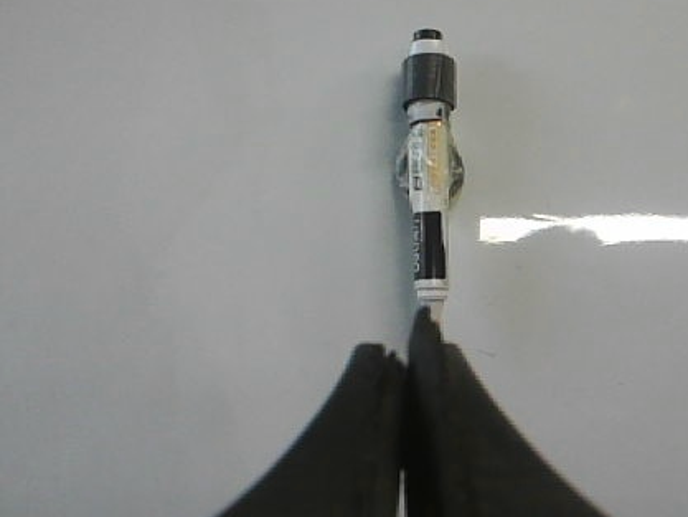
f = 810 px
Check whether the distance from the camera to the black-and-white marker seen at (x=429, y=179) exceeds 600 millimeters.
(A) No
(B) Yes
(A)
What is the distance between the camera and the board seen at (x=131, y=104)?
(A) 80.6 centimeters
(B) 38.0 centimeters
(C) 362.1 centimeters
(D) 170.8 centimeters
(B)
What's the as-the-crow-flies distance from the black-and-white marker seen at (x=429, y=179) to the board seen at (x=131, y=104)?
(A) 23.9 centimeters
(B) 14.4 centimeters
(B)
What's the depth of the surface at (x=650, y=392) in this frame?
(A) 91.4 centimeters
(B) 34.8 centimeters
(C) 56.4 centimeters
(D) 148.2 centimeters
(B)
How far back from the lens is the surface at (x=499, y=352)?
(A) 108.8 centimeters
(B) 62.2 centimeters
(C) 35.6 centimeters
(C)
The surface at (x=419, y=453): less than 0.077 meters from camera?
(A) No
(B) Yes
(A)
